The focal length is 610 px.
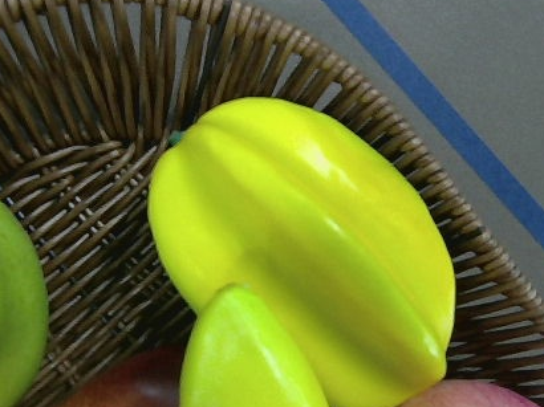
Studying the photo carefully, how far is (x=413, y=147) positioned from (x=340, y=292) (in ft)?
0.19

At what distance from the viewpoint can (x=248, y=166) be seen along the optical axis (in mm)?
155

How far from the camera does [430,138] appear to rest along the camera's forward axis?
0.23 m

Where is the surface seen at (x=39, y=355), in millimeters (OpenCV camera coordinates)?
(-64, 42, 163)

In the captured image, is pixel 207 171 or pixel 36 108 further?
pixel 36 108

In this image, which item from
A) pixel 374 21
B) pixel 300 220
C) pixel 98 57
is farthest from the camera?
pixel 374 21

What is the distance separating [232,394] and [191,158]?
0.200 ft

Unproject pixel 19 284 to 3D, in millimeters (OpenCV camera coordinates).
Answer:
(-65, 21, 154)

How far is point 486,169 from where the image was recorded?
23.9 cm

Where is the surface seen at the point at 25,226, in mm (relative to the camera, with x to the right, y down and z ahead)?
(-81, 7, 198)

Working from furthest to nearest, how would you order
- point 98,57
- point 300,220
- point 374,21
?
point 374,21
point 98,57
point 300,220

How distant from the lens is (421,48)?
0.23m

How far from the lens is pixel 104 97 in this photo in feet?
0.65

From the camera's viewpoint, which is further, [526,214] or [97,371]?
[526,214]

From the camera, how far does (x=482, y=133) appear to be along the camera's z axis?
0.24 meters

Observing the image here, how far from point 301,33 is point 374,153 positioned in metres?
0.04

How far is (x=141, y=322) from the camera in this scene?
0.674 ft

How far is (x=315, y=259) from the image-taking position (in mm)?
153

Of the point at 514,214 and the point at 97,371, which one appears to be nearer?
the point at 97,371

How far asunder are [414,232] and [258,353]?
60 mm

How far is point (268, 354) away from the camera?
0.14 m

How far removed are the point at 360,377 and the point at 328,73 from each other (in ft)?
0.29
